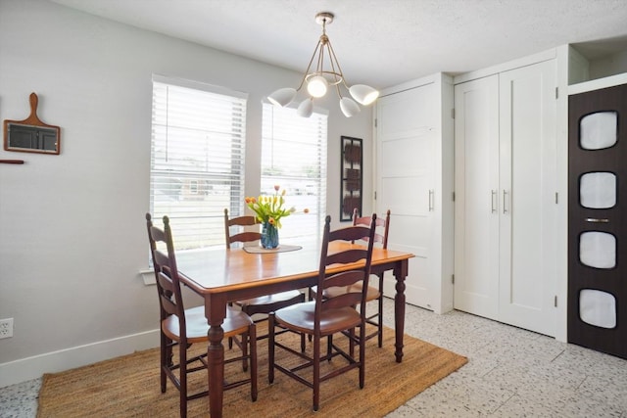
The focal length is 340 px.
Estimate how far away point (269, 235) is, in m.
2.562
